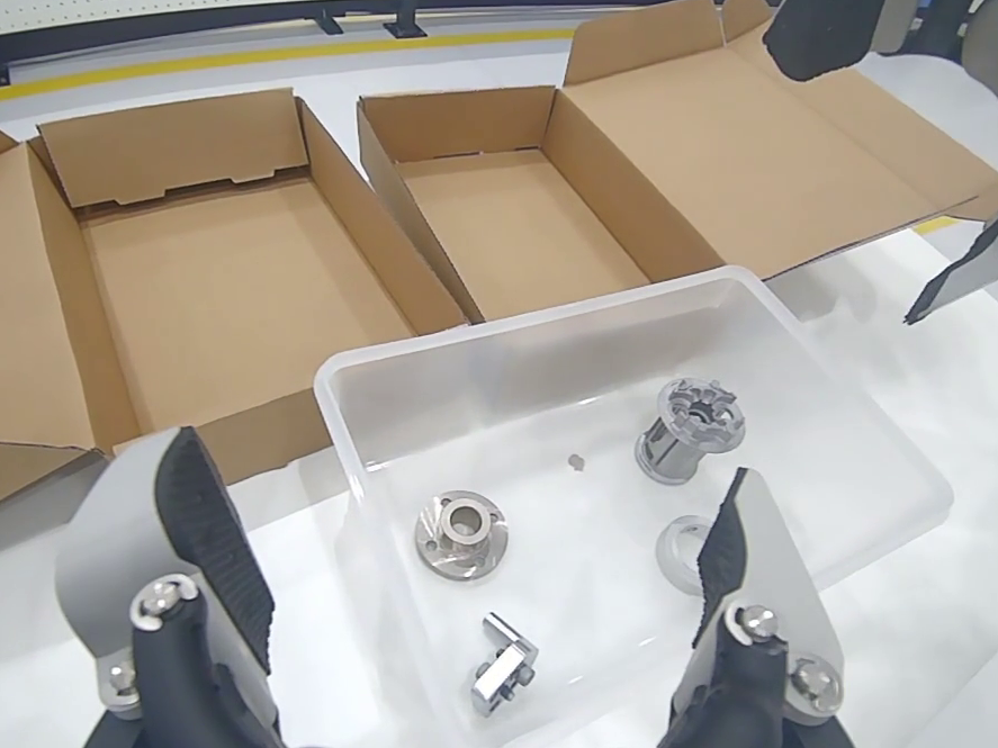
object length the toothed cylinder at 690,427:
0.075 metres
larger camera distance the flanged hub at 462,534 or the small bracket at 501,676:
the flanged hub
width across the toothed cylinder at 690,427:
0.049 metres
